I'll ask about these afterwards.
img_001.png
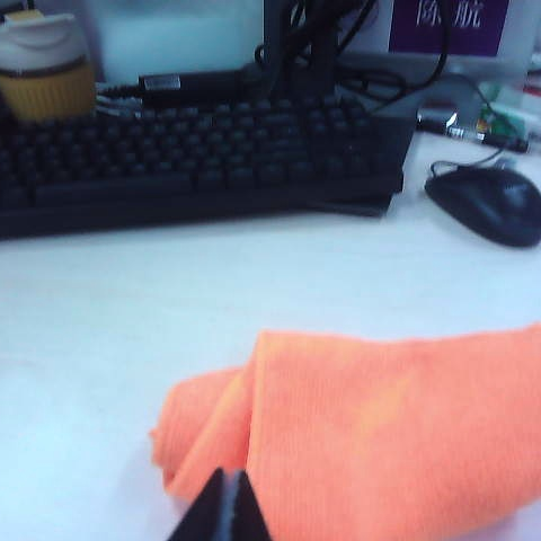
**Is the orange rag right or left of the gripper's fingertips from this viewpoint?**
right

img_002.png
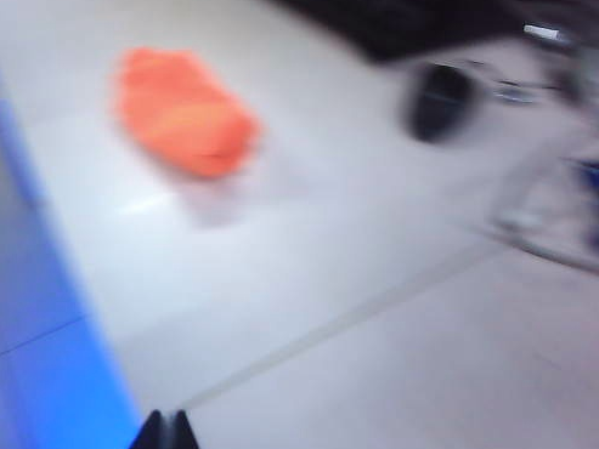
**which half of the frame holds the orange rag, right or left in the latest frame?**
left

